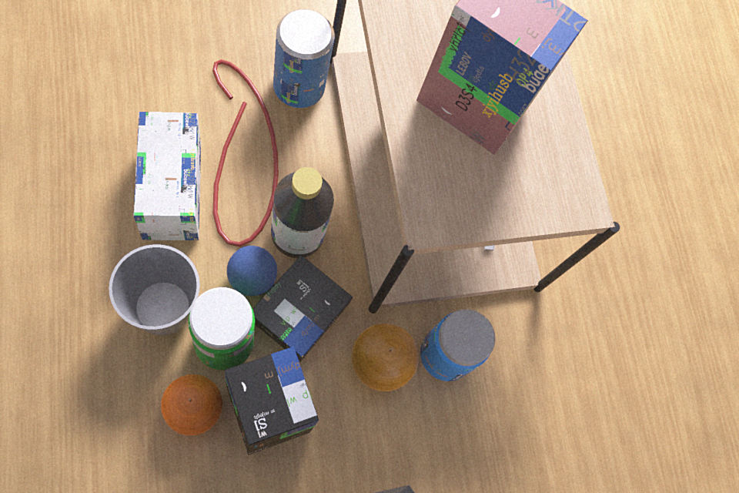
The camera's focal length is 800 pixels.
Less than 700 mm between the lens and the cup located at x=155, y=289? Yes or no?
no
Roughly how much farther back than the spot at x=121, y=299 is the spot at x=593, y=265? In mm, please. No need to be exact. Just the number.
159
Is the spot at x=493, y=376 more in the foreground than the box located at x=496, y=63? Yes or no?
no
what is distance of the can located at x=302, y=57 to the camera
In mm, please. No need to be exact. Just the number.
893
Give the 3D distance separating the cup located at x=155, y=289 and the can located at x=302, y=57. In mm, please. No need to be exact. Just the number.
309
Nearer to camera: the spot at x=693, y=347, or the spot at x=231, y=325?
spot at x=231, y=325
